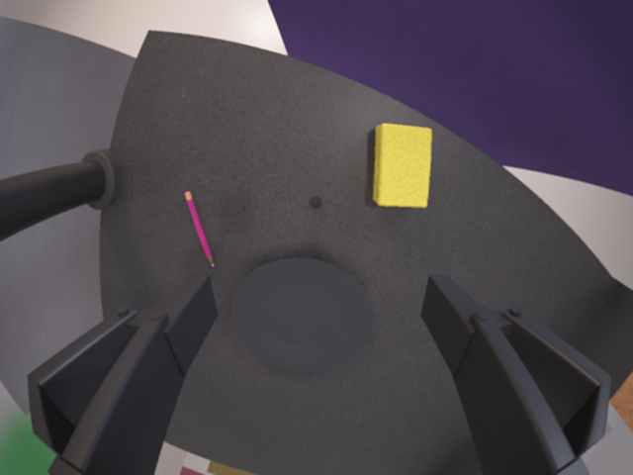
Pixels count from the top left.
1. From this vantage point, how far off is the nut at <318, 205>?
~0.298 meters
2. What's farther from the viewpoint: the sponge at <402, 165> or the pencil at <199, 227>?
the pencil
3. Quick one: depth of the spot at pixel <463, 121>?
~0.840 meters
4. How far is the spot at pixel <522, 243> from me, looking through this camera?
~0.315 meters
